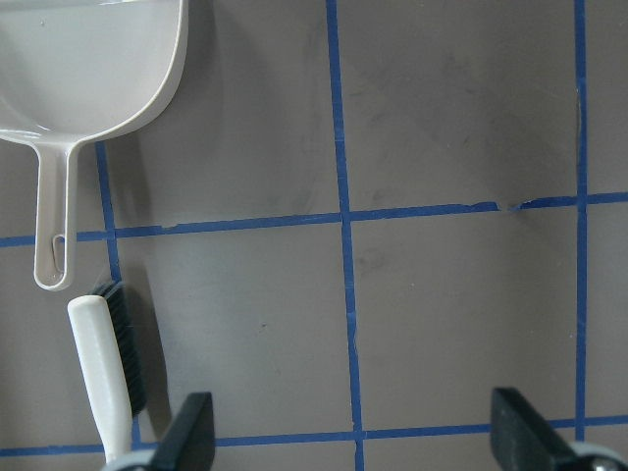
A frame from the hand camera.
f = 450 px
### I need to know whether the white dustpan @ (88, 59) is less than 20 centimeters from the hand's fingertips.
No.

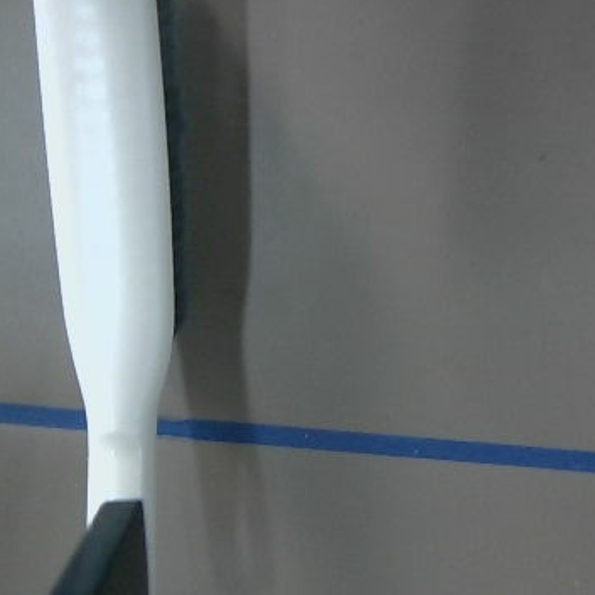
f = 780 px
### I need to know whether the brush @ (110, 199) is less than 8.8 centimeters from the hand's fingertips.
No.

